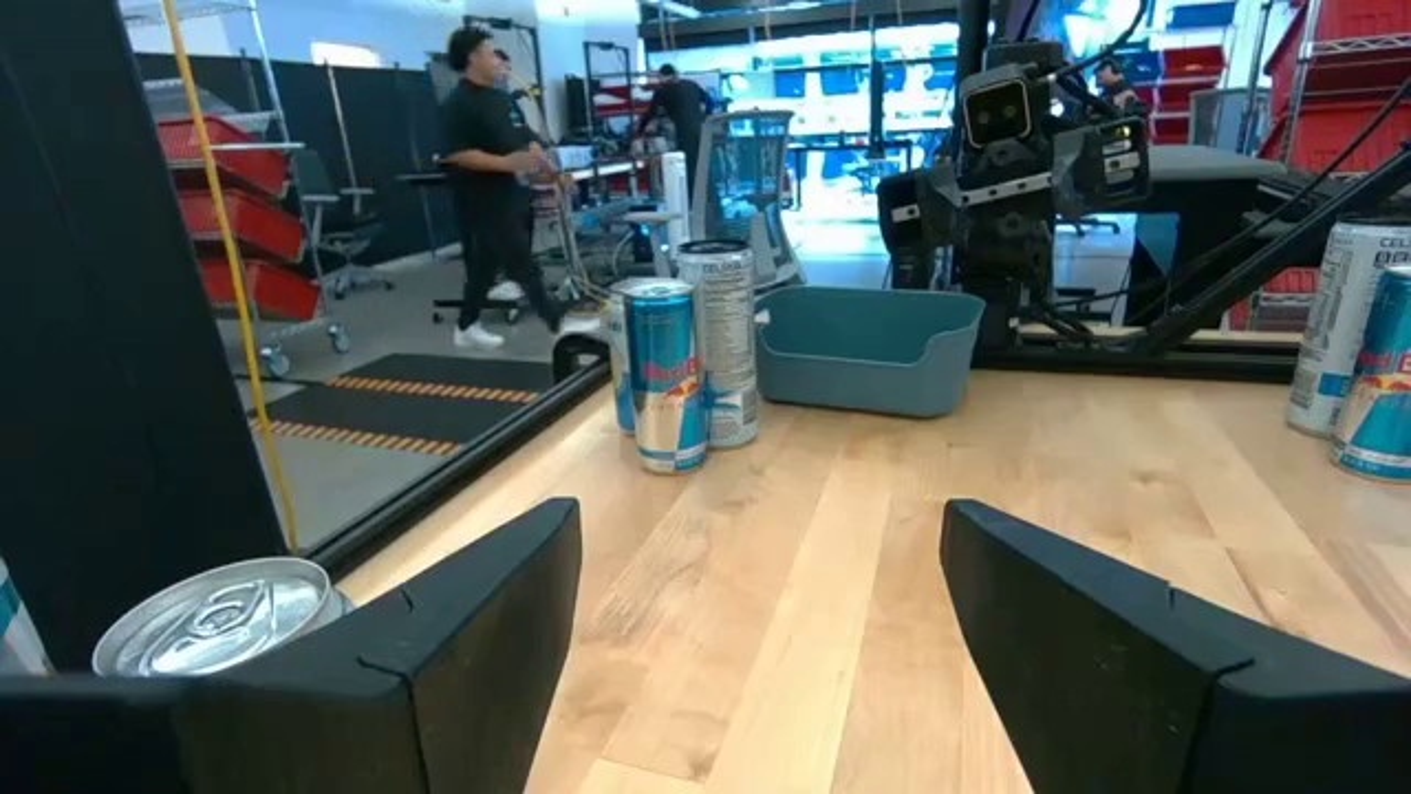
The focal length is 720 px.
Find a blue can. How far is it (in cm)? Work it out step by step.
Position in the image: (658, 298)
Opposite edges: (653, 277), (678, 470)
Span in the image = sqrt((678 - 653)^2 + (470 - 277)^2) = 195 px
Actual span ≈ 15.2 cm
Depth = focal length * actual span / span in the image = 720 * 15.2 / 195 = 56.1 cm
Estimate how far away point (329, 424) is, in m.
2.886
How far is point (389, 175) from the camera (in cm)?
449.3
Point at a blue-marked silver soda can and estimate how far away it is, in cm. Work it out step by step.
Position in the image: (713, 261)
Opposite edges: (714, 240), (721, 445)
Span in the image = sqrt((721 - 714)^2 + (445 - 240)^2) = 205 px
Actual span ≈ 16.9 cm
Depth = focal length * actual span / span in the image = 720 * 16.9 / 205 = 59.4 cm
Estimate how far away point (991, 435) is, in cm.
60.0
